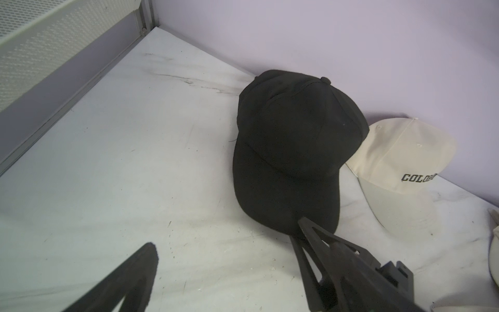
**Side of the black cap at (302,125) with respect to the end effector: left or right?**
right

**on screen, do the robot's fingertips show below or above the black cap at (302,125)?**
below

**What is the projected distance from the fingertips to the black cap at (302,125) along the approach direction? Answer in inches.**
about 6.1 inches

